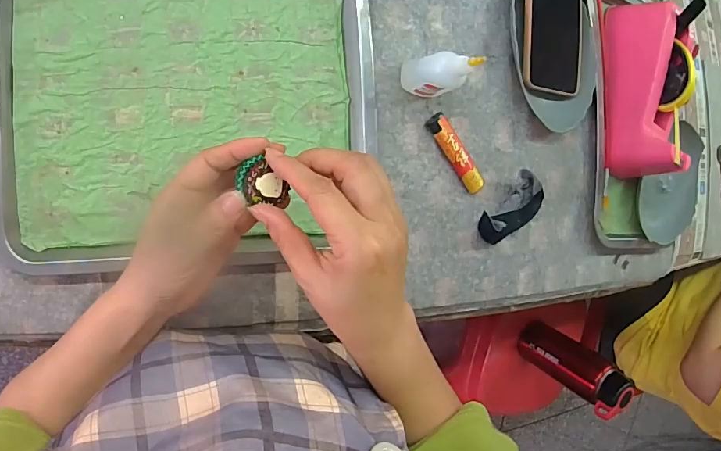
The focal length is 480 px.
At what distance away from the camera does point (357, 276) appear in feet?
0.827

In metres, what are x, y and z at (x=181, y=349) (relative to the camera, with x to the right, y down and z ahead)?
(-0.117, 0.084, 0.299)

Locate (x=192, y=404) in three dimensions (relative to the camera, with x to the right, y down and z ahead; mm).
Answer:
(-96, 108, 260)

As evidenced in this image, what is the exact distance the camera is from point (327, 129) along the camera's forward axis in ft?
1.301

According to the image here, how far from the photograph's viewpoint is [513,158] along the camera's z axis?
1.534 feet

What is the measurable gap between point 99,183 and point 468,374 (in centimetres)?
74.7

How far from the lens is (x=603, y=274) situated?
531 millimetres

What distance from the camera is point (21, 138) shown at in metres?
0.306

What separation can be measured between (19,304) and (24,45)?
0.725ft

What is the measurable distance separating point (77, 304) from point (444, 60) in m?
0.360

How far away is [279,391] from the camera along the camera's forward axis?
0.902 feet

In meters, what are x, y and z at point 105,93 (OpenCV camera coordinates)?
(-0.194, -0.108, 0.329)

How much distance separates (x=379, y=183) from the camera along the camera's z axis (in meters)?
0.265

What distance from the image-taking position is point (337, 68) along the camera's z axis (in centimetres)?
39.2

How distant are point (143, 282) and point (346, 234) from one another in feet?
0.443

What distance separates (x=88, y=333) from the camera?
0.291 m
